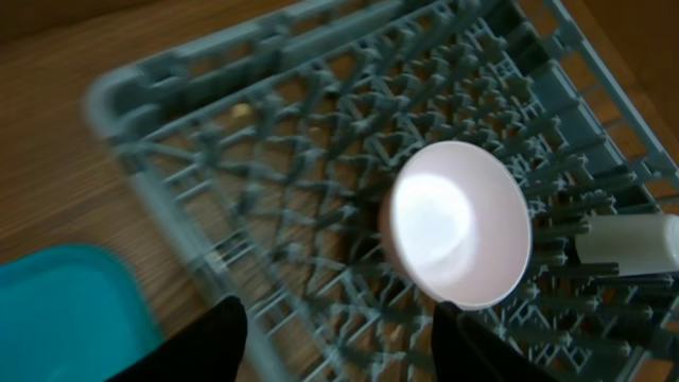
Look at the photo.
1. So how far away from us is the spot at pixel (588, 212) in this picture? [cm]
42.5 cm, roughly.
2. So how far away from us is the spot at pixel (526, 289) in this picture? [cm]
38.8 cm, roughly.
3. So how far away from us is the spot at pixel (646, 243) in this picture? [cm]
35.0 cm, roughly.
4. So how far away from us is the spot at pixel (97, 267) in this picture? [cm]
28.1 cm, roughly.
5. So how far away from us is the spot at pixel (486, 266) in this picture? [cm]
24.6 cm, roughly.
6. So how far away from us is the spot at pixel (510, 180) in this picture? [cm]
26.6 cm, roughly.
